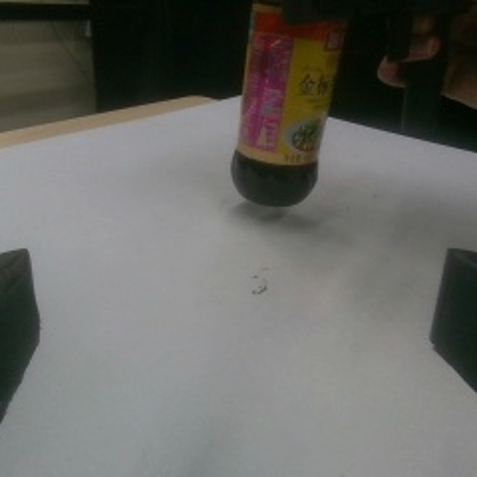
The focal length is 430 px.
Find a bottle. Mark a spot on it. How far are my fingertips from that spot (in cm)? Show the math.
Where the fingertips would meet: at (230, 263), depth ≈ 11.2 cm
Bottle: at (291, 50), depth ≈ 26.3 cm
Ahead = object depth - fingertip depth = 26.3 - 11.2 = 15.1 cm
Right of the fingertips ≈ 5.2 cm
Down from the fingertips ≈ -12.2 cm
Total distance = √(ahead² + right² + down²) = √(15.1² + 5.2² + (-12.2)²) = 20.1 cm
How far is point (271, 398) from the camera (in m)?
0.196
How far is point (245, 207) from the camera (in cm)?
35.9
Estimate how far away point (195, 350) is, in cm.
21.8
